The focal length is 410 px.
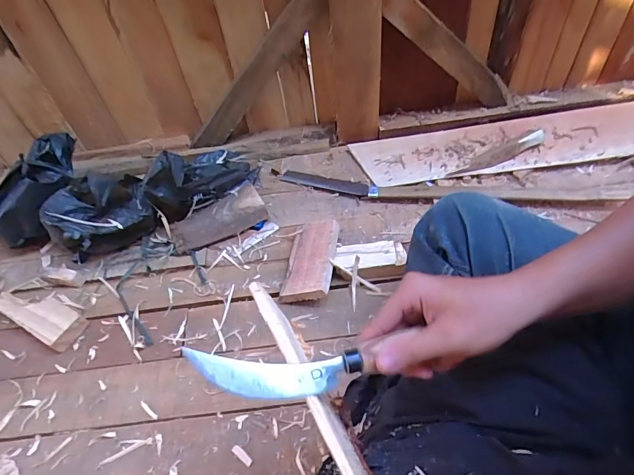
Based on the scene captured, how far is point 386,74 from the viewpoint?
78.8cm

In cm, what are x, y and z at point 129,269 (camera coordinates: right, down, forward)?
(-33.4, 5.8, 72.9)

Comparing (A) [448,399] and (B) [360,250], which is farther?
(B) [360,250]

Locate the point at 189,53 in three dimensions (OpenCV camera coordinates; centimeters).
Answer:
(-24.3, -35.0, 77.7)

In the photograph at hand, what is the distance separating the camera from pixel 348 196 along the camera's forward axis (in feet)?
2.567

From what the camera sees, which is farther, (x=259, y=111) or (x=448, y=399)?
(x=259, y=111)

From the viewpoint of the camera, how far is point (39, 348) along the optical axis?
645 mm

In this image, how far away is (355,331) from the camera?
618 mm

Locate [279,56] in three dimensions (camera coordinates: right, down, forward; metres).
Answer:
(-0.068, -0.330, 0.748)

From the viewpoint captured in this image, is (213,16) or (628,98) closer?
(213,16)

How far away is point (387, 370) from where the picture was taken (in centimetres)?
29.3

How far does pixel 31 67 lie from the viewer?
0.755 m

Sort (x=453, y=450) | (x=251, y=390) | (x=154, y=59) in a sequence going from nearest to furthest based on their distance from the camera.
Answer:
(x=251, y=390) < (x=453, y=450) < (x=154, y=59)

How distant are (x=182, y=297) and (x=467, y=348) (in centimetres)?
51.0

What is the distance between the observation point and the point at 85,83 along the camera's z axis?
802 millimetres

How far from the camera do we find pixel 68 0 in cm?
68.7

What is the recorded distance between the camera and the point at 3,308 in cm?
65.9

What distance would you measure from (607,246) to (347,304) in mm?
383

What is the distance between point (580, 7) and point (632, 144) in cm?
27.0

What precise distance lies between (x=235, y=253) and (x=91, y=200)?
278 mm

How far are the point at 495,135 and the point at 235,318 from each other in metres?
0.605

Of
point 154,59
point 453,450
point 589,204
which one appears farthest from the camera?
point 154,59

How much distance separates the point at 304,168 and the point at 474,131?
35.5cm
